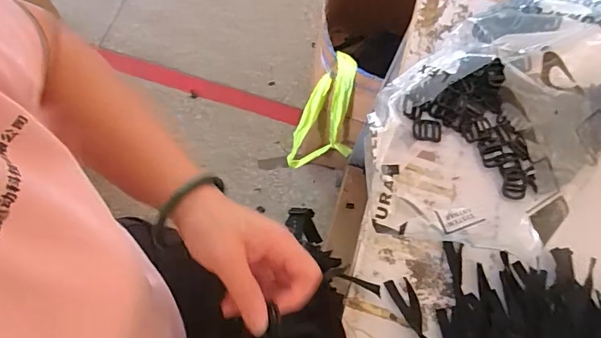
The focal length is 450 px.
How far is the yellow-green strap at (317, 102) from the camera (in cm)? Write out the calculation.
Edges: (338, 51), (306, 164)
True size ≈ 26.8 cm
Size in pixels = sqrt((338 - 306)^2 + (164 - 51)^2) = 117 px
Distance from the camera = focal length * true size / size in pixels = 450 * 26.8 / 117 = 103.1 cm
